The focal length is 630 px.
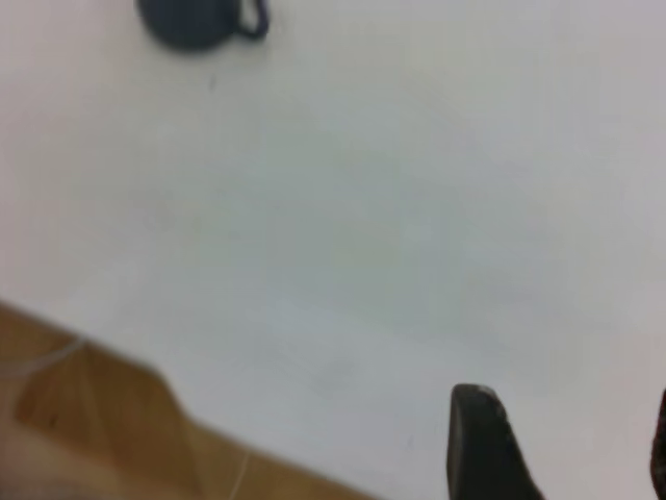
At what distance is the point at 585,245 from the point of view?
521 millimetres

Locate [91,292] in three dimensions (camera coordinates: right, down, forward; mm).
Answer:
(-177, 28, 479)

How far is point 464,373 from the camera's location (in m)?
0.474

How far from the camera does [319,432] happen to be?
0.450m

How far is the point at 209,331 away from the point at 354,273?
0.120 m

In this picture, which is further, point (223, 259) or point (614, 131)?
point (614, 131)

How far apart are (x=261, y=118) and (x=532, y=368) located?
0.985 feet

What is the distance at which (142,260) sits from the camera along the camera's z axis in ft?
1.610

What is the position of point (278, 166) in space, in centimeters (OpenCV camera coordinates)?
(-4.1, -7.5, 53.0)

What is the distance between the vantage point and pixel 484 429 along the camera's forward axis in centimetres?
10.4

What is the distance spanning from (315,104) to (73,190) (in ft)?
0.701

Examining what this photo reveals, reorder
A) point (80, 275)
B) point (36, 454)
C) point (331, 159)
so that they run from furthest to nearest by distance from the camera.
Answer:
point (331, 159), point (80, 275), point (36, 454)

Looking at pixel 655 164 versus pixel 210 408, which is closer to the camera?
pixel 210 408

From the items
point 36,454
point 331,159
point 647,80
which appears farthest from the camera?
point 647,80

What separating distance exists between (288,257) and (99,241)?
0.147 m

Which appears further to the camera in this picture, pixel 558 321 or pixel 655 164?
pixel 655 164

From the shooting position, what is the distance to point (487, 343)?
0.484 meters

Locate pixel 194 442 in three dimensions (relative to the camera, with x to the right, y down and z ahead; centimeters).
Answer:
(-9.2, 13.0, 44.2)

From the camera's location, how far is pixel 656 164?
0.555 meters

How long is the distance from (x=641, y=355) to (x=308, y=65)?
366 mm

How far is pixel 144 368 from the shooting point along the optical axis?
1.509 ft

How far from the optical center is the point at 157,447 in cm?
43.9

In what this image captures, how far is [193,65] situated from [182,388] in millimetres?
284
